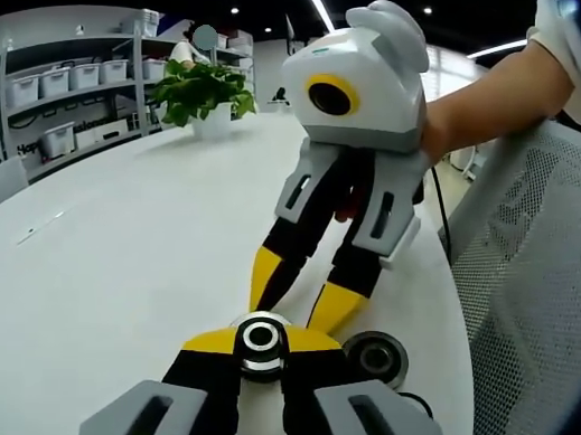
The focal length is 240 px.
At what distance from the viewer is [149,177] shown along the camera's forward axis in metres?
0.419

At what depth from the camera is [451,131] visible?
17.0cm

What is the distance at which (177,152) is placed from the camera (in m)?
0.608

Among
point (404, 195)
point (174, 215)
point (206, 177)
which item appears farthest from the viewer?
point (206, 177)

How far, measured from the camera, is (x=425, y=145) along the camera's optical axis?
6.31 inches

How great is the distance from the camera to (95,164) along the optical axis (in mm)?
589

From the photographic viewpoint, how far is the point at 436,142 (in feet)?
0.536

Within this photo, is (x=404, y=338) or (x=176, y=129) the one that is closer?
(x=404, y=338)

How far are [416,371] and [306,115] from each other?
173 mm

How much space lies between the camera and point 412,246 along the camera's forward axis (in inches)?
9.03

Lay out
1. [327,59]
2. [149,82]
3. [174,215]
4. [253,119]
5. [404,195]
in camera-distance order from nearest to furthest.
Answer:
1. [327,59]
2. [404,195]
3. [174,215]
4. [253,119]
5. [149,82]

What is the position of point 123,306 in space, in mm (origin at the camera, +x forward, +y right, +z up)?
(144, -131, -72)

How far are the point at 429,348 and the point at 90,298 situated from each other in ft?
0.900

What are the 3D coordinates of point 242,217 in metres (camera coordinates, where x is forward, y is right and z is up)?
(0.277, -0.057, 0.000)

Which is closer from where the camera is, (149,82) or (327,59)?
(327,59)

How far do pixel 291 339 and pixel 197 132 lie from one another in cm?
81.0

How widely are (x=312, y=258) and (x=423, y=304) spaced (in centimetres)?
10.7

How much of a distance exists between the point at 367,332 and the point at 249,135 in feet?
2.581

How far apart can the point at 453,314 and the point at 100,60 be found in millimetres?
3256

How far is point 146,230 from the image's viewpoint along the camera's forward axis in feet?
0.800

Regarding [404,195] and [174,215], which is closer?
[404,195]

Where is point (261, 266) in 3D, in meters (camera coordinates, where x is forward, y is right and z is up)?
(0.149, -0.018, -0.032)

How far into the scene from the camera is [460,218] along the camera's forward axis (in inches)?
8.94
